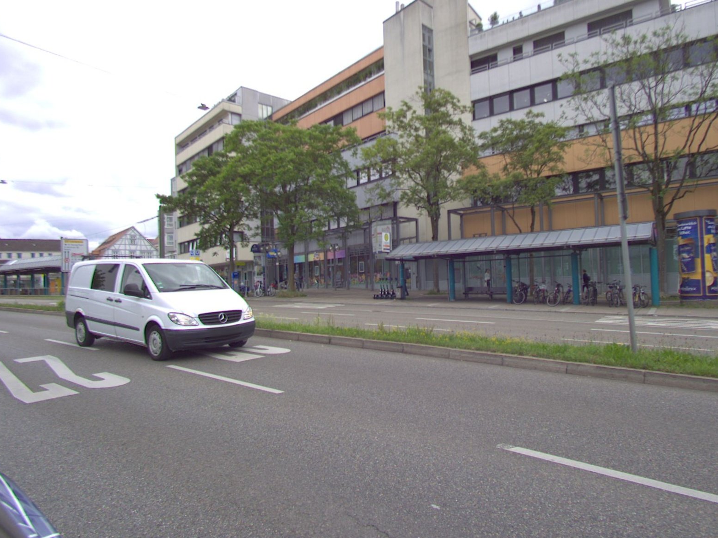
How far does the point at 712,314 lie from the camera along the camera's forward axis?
55.6 feet

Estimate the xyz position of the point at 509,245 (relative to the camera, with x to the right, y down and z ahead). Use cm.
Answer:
(754, -117, 2274)

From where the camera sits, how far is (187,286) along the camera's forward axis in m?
9.70

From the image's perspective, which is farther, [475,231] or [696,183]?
[475,231]

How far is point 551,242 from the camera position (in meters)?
21.4

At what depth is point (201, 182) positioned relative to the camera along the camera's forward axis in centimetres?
3537

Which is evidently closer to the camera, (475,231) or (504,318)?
(504,318)

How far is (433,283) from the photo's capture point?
37395 mm

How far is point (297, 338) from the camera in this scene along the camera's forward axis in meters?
10.2

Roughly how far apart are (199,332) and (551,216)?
28259 mm

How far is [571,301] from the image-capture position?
23906mm

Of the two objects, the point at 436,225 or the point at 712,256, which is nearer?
the point at 712,256

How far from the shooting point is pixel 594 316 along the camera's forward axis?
1799 centimetres

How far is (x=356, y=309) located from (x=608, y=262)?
1765cm

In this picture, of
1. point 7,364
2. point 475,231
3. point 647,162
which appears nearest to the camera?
point 7,364

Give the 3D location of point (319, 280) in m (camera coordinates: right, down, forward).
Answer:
(-4.09, 1.14, 49.05)

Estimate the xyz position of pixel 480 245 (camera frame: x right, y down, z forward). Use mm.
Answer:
(6431, -1203, 24014)

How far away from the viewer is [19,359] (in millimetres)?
9147

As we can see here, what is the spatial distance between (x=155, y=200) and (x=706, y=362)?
35955mm

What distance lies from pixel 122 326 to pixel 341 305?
1818 centimetres

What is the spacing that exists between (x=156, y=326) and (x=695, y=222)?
21.6m

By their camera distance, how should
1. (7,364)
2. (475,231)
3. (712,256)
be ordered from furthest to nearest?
(475,231) → (712,256) → (7,364)

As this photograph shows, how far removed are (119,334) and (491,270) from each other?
21314 millimetres
